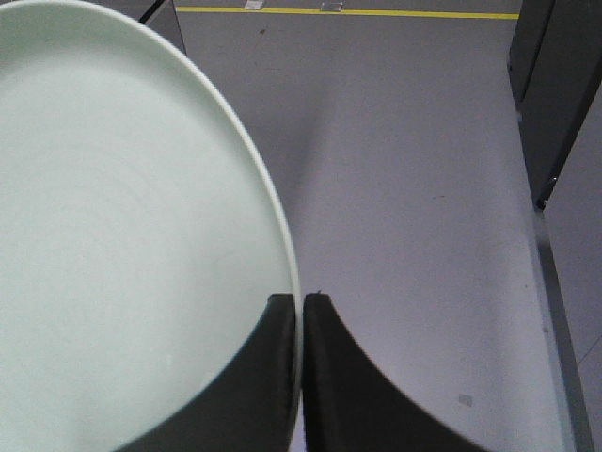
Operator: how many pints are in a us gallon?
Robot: eight pints
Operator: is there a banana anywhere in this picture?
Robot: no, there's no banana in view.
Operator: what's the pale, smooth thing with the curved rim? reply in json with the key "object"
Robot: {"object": "plate"}
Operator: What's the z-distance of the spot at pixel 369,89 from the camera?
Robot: 203 centimetres
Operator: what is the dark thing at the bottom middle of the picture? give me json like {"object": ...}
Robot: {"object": "black gripper fingers"}
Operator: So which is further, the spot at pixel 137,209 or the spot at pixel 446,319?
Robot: the spot at pixel 446,319
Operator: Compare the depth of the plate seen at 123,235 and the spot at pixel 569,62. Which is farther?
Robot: the spot at pixel 569,62
